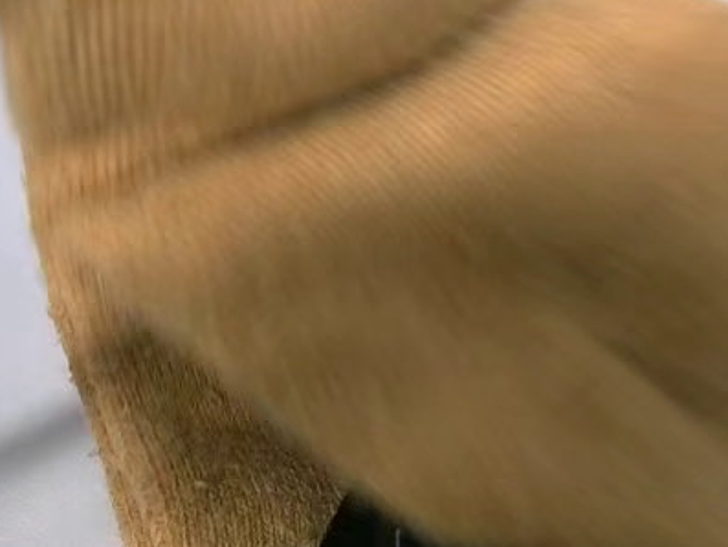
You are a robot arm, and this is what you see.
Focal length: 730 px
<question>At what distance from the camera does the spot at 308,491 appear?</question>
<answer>Approximately 0.076 m.</answer>
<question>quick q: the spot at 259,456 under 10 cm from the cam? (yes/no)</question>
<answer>Yes.</answer>
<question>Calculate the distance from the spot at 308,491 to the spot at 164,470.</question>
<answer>Approximately 0.017 m.</answer>
